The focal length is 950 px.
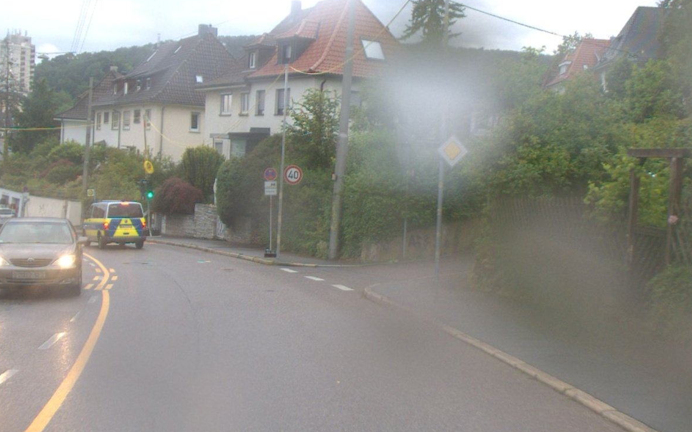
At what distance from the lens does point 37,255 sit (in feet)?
60.5

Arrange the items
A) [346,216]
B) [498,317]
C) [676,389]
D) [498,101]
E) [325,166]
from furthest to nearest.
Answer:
1. [325,166]
2. [346,216]
3. [498,101]
4. [498,317]
5. [676,389]

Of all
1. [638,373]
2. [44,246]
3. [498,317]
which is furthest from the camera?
[44,246]

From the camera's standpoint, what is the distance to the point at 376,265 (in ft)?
90.9

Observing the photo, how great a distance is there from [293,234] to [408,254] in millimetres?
8345

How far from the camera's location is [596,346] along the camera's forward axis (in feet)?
37.4

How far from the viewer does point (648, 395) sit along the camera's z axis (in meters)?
8.24

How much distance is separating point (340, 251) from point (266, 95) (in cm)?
2363

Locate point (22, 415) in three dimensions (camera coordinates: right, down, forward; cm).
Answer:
(-255, 149, 745)

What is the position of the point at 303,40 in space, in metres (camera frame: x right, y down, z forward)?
(-2.34, -9.21, 52.48)

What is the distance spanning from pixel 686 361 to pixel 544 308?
5487mm

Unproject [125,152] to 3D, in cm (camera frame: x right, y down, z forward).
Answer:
(-1488, -411, 6417)

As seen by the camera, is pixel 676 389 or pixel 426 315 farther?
pixel 426 315

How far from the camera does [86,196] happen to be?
6354 centimetres

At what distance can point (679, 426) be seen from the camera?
275 inches

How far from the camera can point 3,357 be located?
34.2ft

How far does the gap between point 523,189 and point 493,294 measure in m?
2.83

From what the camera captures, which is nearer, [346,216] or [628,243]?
[628,243]

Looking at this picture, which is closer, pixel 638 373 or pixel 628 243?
pixel 638 373

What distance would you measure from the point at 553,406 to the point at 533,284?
32.3 ft

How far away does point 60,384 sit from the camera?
881 cm

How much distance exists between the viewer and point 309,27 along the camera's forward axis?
2100 inches

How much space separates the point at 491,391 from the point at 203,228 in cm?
4044
